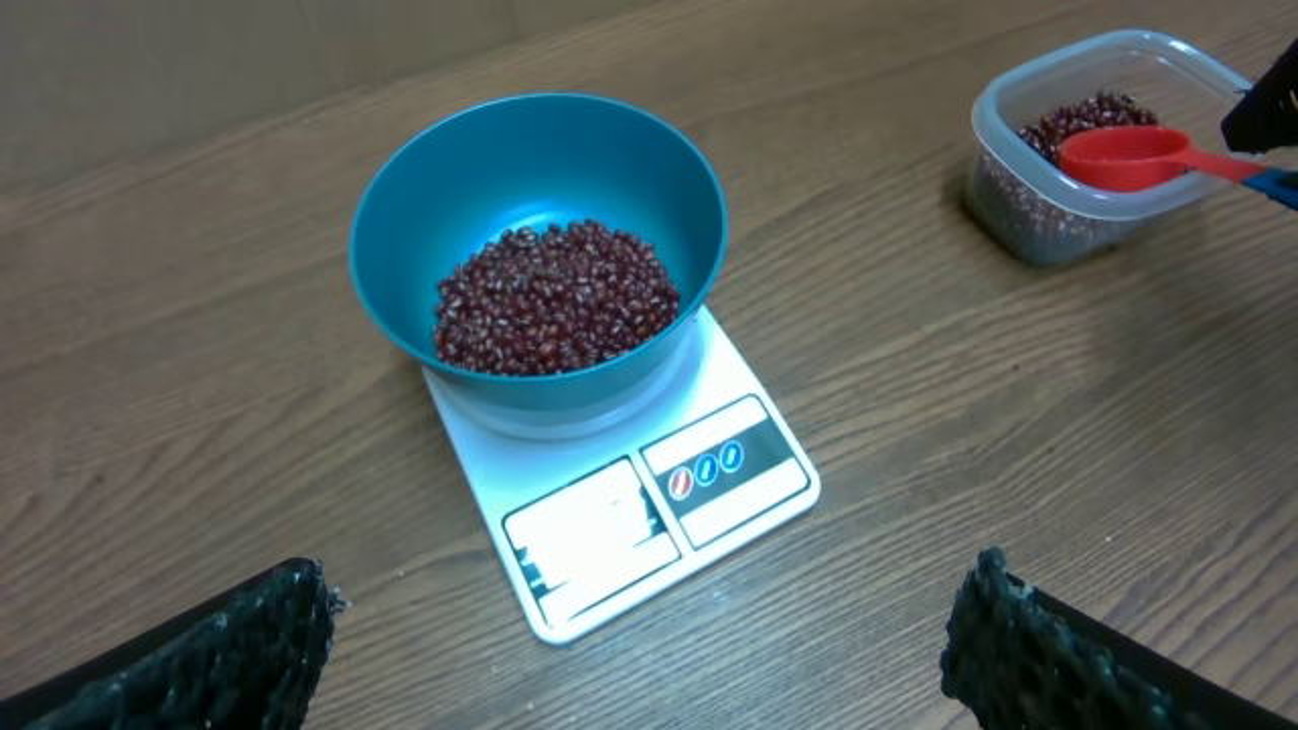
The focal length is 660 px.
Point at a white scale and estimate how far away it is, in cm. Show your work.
Position in the image: (629, 487)
Edge pixels: (483, 512), (762, 386)
Apparent span = sqrt((762 - 483)^2 + (512 - 386)^2) = 306 px
Real span ≈ 15.1 cm
Distance from the camera = focal length * real span / apparent span = 660 * 15.1 / 306 = 32.6 cm
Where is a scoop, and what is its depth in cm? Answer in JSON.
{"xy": [1120, 159], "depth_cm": 39.6}
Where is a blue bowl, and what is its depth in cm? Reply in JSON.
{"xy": [538, 161], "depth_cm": 35.7}
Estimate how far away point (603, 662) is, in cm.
29.5
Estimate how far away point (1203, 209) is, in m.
0.43
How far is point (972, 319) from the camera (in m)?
0.39
